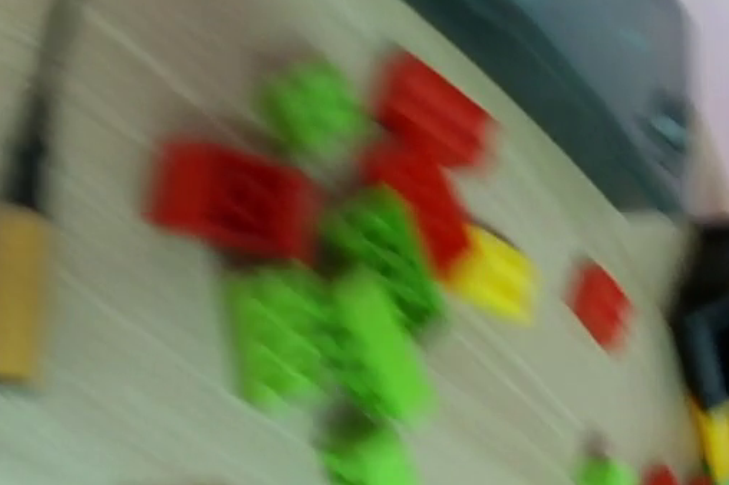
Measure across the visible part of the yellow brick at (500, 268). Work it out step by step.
Actual size: about 3.5 cm
Opposite edges: (486, 309), (509, 244)
Size in the image = sqrt((509 - 486)^2 + (309 - 244)^2) = 69 px
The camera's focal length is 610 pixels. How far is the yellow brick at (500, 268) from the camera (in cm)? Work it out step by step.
Depth = focal length * actual size / size in the image = 610 * 3.5 / 69 = 30.9 cm
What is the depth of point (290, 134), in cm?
23.4
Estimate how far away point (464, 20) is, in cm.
28.4
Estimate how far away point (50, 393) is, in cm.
18.7
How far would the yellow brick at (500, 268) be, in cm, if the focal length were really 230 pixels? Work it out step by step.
Depth = focal length * actual size / size in the image = 230 * 3.5 / 69 = 11.7 cm
